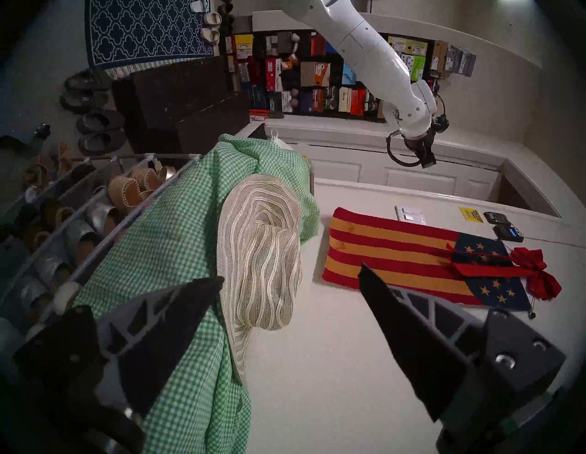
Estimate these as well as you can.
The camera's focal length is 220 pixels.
Checking: how far is the hat located at <263, 253> from my camera right now in m? -> 0.371 metres
Checking: how far is point <117, 213> from my camera right now in m? -> 0.512 metres
Checking: how far is point <357, 318> from my camera right now in m? -> 0.576 metres
Checking: how far is point <131, 61> from my camera right now in m? -> 0.975 metres
